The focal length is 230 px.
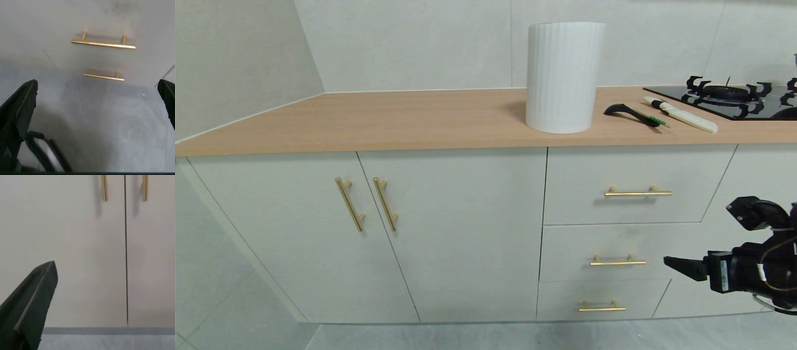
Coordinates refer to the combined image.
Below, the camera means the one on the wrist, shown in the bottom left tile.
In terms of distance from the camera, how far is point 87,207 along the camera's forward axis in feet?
1.70

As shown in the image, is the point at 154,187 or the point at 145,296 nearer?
the point at 154,187

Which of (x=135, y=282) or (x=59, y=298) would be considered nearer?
(x=135, y=282)

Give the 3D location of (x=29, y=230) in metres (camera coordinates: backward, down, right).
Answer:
(-0.577, -0.075, -0.135)

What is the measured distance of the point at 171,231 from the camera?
0.52 meters

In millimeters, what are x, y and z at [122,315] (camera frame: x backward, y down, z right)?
(-716, 169, 113)

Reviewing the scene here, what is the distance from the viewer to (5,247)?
618 millimetres

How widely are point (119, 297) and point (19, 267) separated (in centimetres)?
29.0

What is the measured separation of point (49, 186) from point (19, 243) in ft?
0.57

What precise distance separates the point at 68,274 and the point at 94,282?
78 mm

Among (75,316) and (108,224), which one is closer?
(108,224)

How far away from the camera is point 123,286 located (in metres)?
0.64

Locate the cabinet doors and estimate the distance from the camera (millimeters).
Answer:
[126,233], 543 millimeters

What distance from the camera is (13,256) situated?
0.63 m

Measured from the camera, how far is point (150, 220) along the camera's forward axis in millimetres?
512

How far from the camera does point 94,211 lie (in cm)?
52.0

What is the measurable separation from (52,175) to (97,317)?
1.461 feet

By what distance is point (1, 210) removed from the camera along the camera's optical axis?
1.830ft
